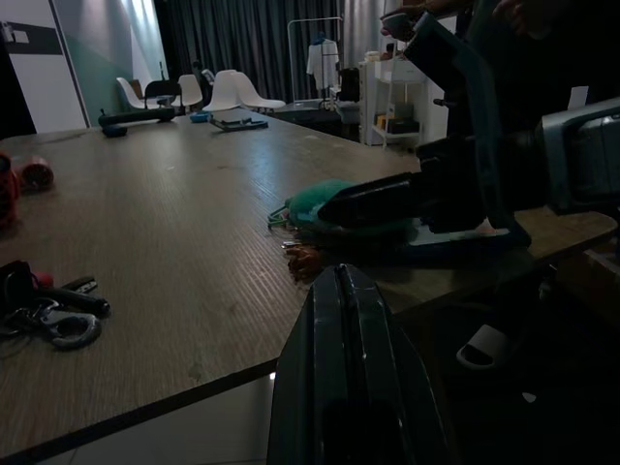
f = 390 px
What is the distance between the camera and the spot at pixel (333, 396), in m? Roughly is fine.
Around 0.06 m.
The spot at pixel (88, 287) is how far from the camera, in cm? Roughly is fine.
I'd estimate 30 cm.
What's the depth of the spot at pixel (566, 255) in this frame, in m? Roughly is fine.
Roughly 0.30 m from the viewpoint.
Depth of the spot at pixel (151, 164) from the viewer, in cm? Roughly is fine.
68 cm or so.
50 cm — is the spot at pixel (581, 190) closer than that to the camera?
yes
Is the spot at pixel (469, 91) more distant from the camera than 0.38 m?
no
